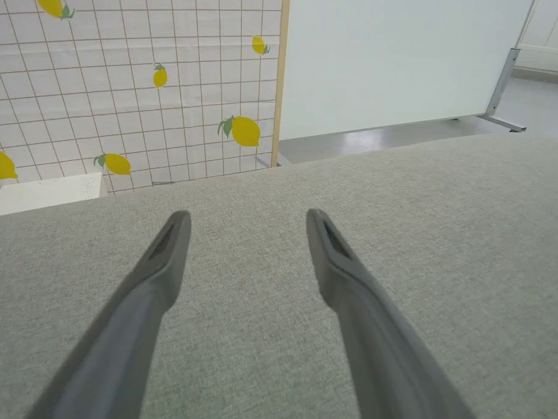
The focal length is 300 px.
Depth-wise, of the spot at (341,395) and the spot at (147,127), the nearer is the spot at (341,395).
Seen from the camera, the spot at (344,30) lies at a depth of 36.8 inches.
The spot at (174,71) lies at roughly 24.2 inches from the camera.
